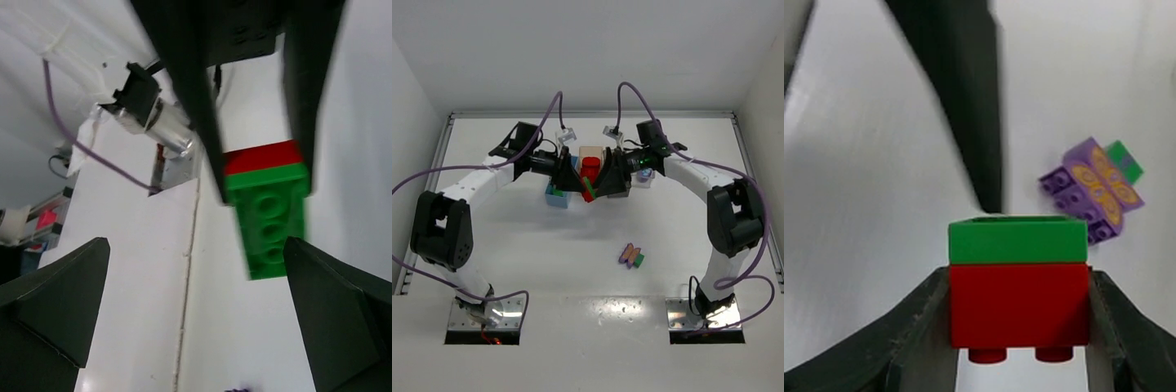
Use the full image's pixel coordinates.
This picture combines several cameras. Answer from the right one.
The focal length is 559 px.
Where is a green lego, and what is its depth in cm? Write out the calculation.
Position in the image: (1017, 241)
Edges: (949, 240), (1087, 240)
Size in the image = 1087 - 949 = 138 px
Real size ≈ 3.1 cm
Depth = focal length × real size / size in the image = 559 × 3.1 / 138 = 12.6 cm
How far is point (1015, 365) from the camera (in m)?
0.346
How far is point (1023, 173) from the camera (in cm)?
38.9
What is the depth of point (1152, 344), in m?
0.092
